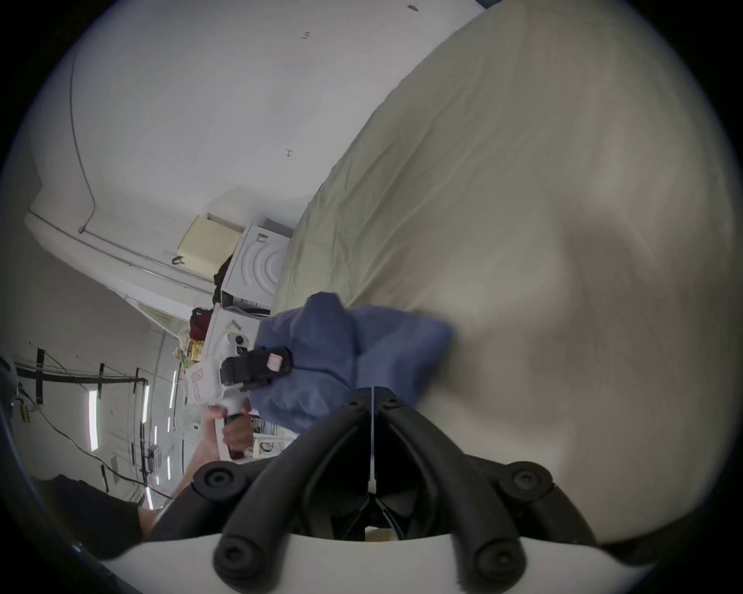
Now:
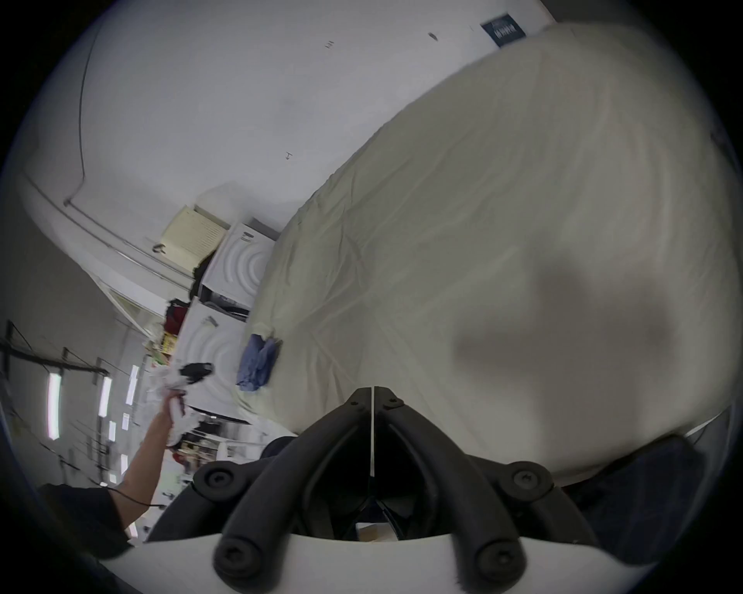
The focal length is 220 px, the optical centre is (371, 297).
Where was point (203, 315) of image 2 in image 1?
[226, 320]
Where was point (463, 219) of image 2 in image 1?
[445, 203]
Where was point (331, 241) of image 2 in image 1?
[327, 239]
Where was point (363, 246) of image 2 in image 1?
[351, 244]
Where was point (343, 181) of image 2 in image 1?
[341, 172]
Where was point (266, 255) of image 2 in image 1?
[282, 253]
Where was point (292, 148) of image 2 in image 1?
[291, 144]
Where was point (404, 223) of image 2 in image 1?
[386, 215]
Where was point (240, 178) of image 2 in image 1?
[245, 182]
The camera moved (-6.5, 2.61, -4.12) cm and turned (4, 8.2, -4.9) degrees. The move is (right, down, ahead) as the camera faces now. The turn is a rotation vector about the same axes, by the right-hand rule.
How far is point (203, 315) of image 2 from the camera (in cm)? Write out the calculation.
Match in image 1: (226, 320)
Lens distortion: too large to triangulate
Depth by eye ≈ 100.0 cm
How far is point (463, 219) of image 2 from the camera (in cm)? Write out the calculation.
Match in image 1: (445, 203)
Lens distortion: too large to triangulate
Depth by eye ≈ 24.9 cm
